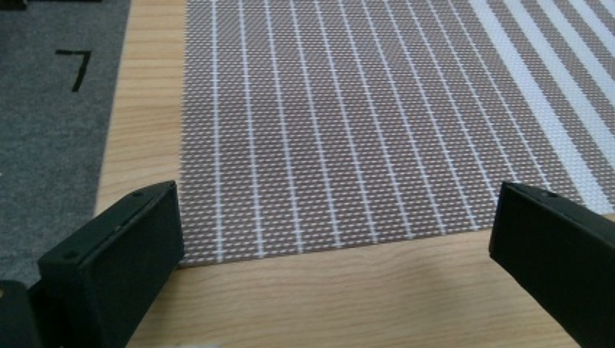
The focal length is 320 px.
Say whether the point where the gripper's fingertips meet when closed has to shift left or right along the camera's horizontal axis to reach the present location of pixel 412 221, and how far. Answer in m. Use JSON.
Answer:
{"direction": "right", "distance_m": 0.028}

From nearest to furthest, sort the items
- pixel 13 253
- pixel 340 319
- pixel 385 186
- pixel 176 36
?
pixel 340 319 < pixel 385 186 < pixel 176 36 < pixel 13 253

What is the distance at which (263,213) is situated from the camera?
0.107 meters

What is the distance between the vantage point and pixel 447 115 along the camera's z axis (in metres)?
0.136

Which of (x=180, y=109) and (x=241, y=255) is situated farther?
(x=180, y=109)

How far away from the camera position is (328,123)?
126 mm

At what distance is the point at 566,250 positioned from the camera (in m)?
0.064

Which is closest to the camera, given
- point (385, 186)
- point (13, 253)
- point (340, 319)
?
point (340, 319)

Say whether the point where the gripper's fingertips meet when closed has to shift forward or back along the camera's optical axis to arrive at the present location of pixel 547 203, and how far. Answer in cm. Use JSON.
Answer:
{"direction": "back", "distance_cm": 4.3}

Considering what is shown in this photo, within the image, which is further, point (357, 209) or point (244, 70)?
point (244, 70)

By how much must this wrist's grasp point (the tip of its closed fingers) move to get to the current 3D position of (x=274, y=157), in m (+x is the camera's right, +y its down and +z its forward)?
(-0.022, -0.014, 0.003)

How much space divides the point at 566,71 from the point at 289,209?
15.9 centimetres

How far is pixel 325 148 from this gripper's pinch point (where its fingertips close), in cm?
1.9

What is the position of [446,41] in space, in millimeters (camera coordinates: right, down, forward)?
(70, -67, 158)

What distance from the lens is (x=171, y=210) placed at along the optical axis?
0.260 ft

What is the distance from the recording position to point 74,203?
743 millimetres

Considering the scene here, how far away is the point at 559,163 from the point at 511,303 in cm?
6.8

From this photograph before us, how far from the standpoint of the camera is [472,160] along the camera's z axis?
0.126 metres

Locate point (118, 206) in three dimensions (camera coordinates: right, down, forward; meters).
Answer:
(-0.042, 0.007, 0.070)

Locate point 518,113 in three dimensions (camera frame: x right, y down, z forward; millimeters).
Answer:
(95, -27, 141)

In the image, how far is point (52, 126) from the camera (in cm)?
83.0

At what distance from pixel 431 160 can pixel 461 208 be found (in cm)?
2.1

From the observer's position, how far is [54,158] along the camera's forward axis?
790 mm

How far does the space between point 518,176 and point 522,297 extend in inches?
1.90

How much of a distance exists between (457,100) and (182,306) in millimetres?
135

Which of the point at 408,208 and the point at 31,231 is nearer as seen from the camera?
the point at 408,208
